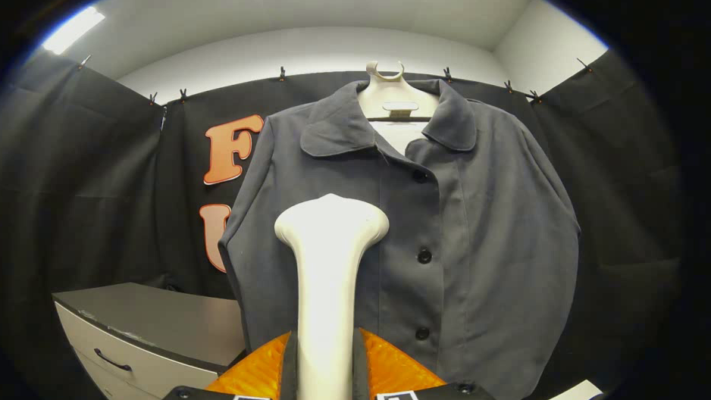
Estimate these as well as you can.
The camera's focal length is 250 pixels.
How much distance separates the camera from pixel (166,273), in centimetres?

about 84.9 cm

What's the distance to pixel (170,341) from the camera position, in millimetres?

about 227 mm

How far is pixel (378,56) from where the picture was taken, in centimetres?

about 169.9 cm

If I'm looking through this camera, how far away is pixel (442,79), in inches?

about 42.4 in

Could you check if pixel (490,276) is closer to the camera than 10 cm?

no

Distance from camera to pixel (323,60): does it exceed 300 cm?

no

